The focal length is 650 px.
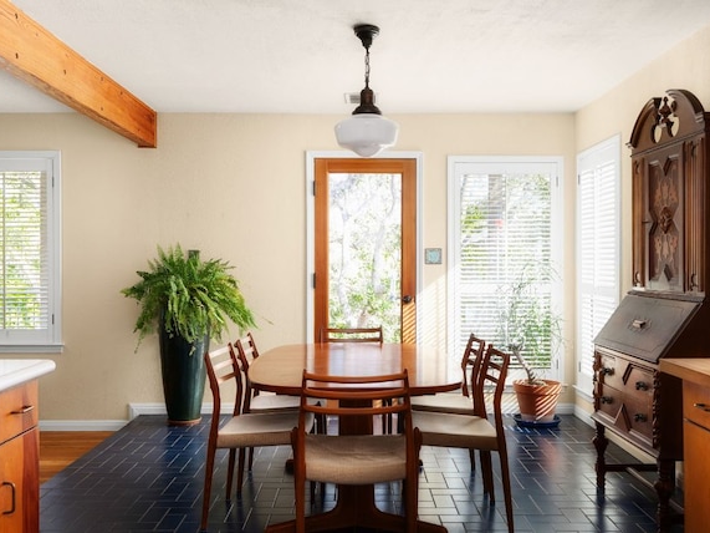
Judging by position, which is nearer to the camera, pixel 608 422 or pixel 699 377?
pixel 699 377

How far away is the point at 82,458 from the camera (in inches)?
172

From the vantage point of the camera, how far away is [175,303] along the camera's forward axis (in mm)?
4790

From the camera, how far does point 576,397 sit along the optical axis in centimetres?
549

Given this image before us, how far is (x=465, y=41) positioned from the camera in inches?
148

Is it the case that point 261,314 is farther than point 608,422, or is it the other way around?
point 261,314

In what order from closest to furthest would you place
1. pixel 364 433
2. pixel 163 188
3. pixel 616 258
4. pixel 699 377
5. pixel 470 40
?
pixel 699 377 → pixel 364 433 → pixel 470 40 → pixel 616 258 → pixel 163 188

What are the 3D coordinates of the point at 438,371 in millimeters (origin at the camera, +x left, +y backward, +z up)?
(-411, -3198, -518)

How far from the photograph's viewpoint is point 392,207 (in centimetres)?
557

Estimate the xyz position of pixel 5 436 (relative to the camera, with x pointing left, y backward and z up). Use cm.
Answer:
(121, -227, -59)

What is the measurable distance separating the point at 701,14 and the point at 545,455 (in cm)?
280

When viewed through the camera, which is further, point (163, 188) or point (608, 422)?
point (163, 188)

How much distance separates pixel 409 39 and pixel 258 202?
2287mm

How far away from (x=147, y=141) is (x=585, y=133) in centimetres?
357

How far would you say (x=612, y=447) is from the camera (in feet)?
14.9

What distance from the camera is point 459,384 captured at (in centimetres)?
288

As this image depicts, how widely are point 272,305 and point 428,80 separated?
2.27m

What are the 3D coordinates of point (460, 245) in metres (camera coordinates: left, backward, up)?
(-0.91, -5.55, 0.18)

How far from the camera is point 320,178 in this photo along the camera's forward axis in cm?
554

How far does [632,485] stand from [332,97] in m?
3.36

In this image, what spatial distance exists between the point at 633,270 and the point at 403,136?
2440mm

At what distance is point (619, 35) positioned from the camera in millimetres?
3665

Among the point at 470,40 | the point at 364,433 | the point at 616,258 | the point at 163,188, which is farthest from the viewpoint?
the point at 163,188
